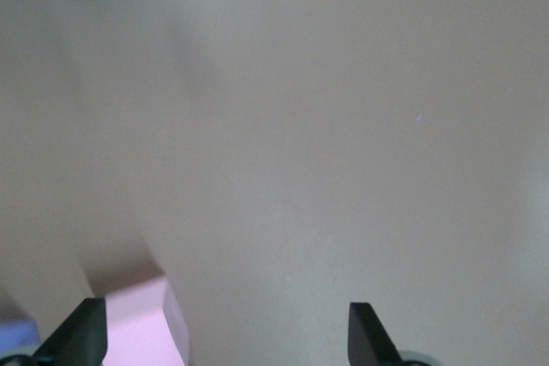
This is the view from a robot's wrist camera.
Aligning the TCP with the pink block seen at (148,335) requires a shift to the left.
In the wrist camera frame, the gripper points at the pink block seen at (148,335) by going down.
The along-axis distance from the fingertips to the pink block seen at (148,335) works out to 14.8 cm.
